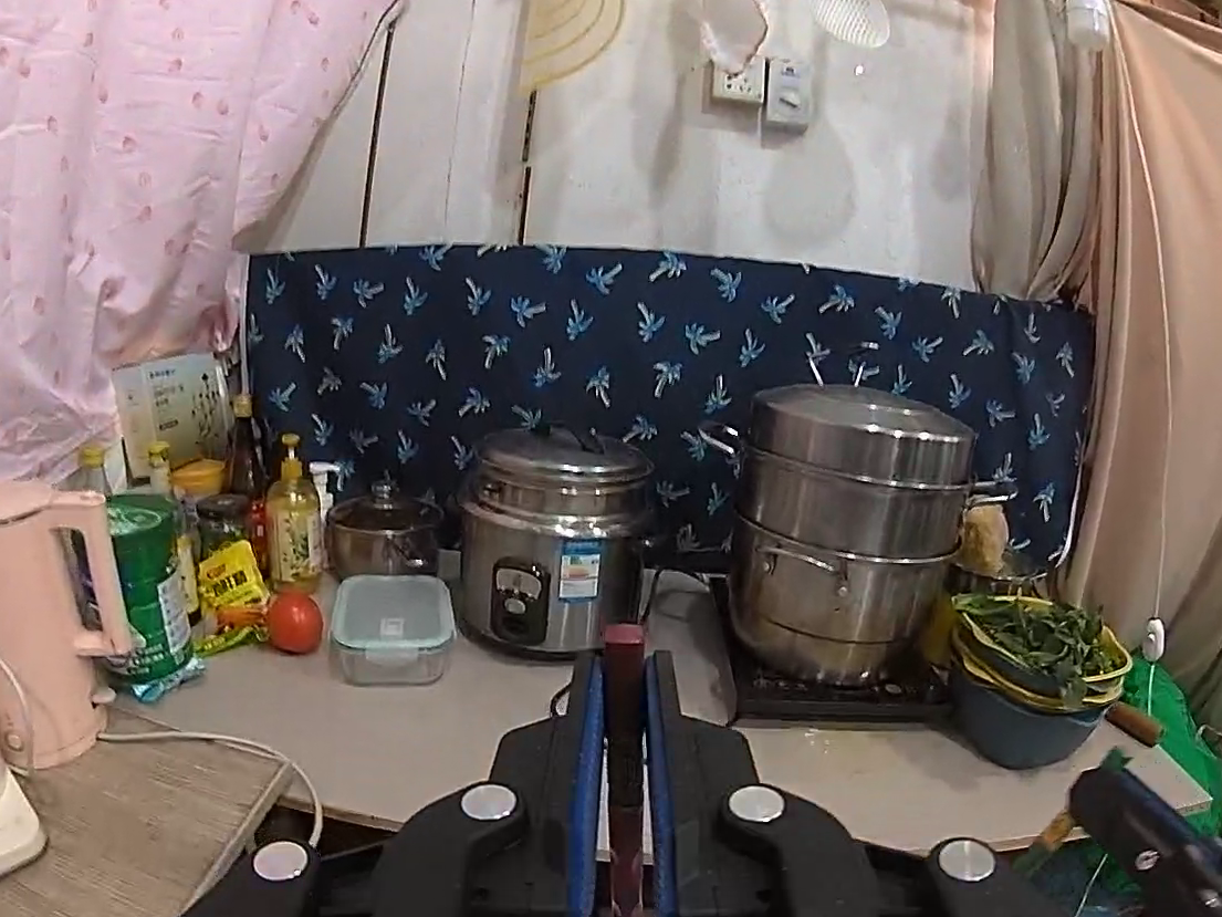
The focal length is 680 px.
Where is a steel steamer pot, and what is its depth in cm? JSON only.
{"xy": [855, 528], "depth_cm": 69.8}
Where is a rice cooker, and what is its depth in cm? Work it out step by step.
Pixel: (556, 539)
Opposite edges: (462, 527), (639, 559)
Size in pixels = √((639 - 462)² + (559 - 527)²) = 180 px
Actual size ≈ 22.5 cm
Depth = focal length × actual size / size in pixels = 680 × 22.5 / 180 = 85.0 cm
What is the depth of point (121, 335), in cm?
75.5
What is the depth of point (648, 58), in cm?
100.9
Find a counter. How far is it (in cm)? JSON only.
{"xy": [424, 749], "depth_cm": 64.6}
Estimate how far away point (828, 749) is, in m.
0.71
